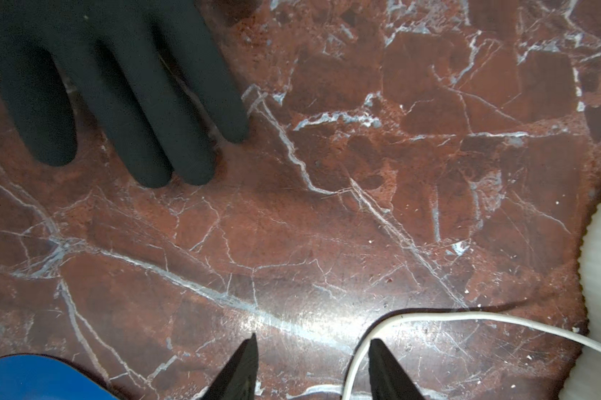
> Discarding the one that sits lower in the picture, which of the black glove at (98, 36) or the blue toy shovel at (41, 396) is kept?
the black glove
> In standard image coordinates, where y grows downward, which of the blue toy shovel at (41, 396) or the black glove at (98, 36) has the smaller y value?
the black glove
